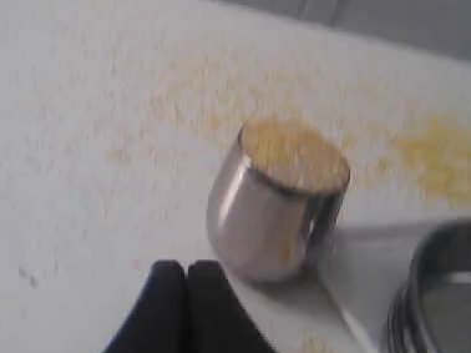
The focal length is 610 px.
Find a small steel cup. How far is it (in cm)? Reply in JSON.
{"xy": [268, 228], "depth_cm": 33.1}
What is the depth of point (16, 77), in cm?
48.4
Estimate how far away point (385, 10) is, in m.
1.13
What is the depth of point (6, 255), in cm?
33.7
